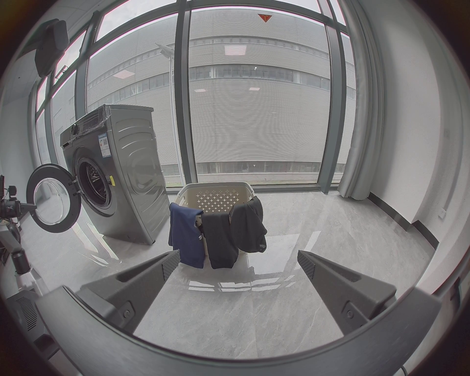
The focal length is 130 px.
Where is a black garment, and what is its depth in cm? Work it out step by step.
Pixel: (235, 230)
Edges: (230, 230), (262, 223)
Size in the image = sqrt((262 - 230)^2 + (230 - 223)^2) = 33 px
Physical size: about 13.7 cm
Distance from the camera = focal length * physical size / size in the image = 130 * 13.7 / 33 = 54.0 cm
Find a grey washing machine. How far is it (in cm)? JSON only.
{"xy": [118, 166], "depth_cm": 46.0}
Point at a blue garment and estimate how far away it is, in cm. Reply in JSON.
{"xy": [185, 235], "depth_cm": 50.5}
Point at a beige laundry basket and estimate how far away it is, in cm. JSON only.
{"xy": [215, 198], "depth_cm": 76.9}
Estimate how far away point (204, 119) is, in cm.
107.5
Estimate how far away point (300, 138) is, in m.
1.17
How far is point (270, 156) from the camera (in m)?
1.26
